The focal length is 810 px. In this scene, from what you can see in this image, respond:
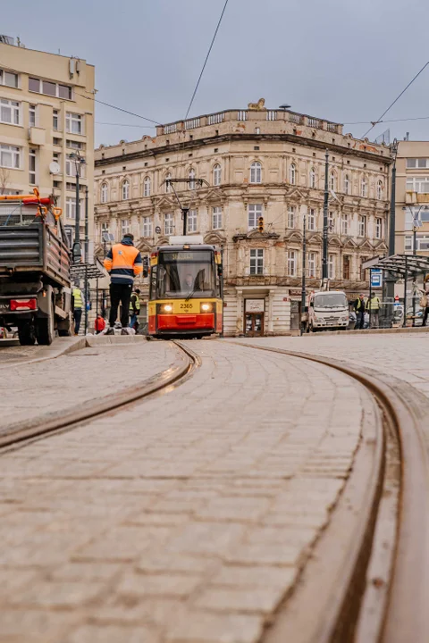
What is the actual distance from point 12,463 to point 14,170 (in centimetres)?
4453

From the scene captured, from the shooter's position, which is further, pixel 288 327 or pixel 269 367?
pixel 288 327

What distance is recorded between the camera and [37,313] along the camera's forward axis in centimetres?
1498

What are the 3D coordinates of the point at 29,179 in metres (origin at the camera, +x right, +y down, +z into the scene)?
(-10.82, -8.31, 47.72)

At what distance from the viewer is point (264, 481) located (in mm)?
3217

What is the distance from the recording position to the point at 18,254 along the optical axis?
558 inches

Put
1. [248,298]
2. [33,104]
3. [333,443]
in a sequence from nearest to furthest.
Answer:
[333,443] → [33,104] → [248,298]

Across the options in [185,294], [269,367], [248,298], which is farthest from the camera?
[248,298]

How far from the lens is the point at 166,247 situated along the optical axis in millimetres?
23938

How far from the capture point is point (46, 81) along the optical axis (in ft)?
162

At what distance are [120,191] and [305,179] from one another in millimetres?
16514

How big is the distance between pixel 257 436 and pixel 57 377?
15.7 ft

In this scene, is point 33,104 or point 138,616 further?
point 33,104

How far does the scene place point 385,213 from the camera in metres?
69.0

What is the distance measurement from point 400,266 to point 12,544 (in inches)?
1148

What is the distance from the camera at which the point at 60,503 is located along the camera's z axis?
117 inches

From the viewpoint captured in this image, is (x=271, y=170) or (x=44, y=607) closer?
(x=44, y=607)

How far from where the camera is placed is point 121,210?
69.9 meters

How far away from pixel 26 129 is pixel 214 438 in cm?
4627

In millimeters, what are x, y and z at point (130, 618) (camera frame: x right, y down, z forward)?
(-187, 658, 1802)

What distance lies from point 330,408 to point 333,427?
2.84 feet

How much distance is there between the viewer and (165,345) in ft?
52.2

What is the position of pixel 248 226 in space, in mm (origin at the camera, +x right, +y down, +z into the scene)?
(2655, -7344, 62781)
